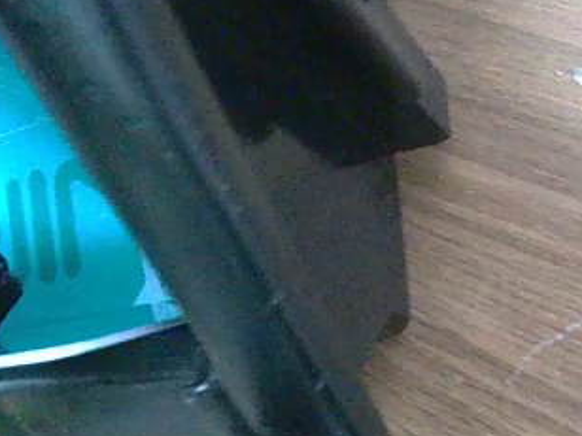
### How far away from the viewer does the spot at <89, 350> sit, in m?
0.075 metres

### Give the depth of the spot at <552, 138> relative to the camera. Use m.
0.105 metres

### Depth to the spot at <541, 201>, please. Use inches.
4.1 inches

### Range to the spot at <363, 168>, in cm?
9.8 centimetres

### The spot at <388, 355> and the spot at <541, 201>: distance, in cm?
3.2 centimetres

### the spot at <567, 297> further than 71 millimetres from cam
Yes

